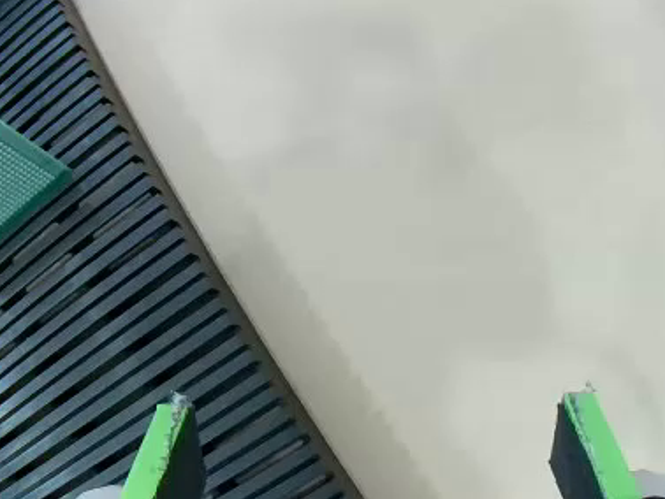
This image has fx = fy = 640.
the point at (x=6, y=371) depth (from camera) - 0.250 metres
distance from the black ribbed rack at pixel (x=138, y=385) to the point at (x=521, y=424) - 0.149 metres
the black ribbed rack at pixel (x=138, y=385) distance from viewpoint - 0.239 metres
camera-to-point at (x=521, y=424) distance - 0.232 metres
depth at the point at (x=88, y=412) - 0.241 metres
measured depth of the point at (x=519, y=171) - 0.243 metres
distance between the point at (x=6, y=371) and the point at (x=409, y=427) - 0.173 metres
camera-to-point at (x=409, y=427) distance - 0.239 metres
